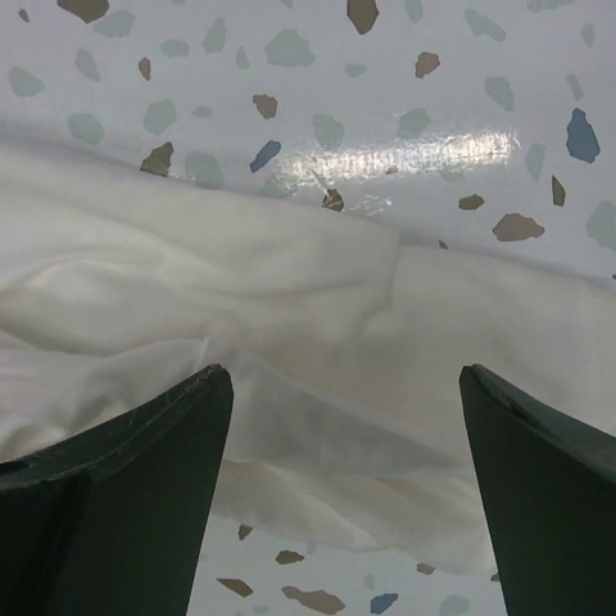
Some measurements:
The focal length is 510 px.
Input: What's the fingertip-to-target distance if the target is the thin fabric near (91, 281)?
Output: The gap is 0.131m.
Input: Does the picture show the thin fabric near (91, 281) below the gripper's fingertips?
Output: No.
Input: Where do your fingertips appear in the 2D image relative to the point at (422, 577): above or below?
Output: The fingertips appear above the point at (422, 577) in the 2D image.
